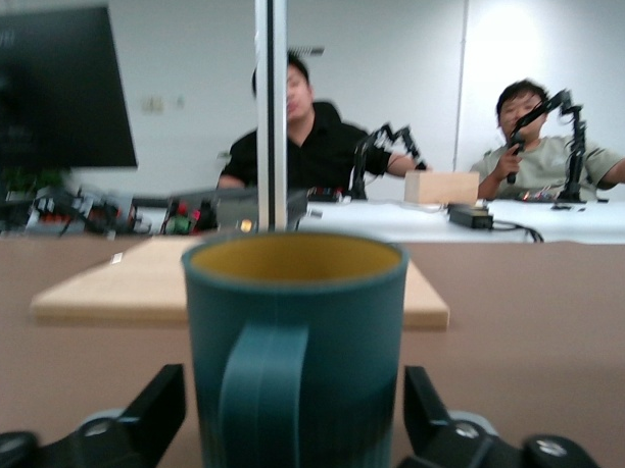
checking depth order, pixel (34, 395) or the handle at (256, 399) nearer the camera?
the handle at (256, 399)
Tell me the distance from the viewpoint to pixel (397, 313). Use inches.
5.0 in
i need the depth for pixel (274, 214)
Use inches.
22.9 in
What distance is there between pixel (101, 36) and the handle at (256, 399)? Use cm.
89.9 cm
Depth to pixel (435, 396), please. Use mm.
126 mm
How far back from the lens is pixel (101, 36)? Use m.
0.777 m
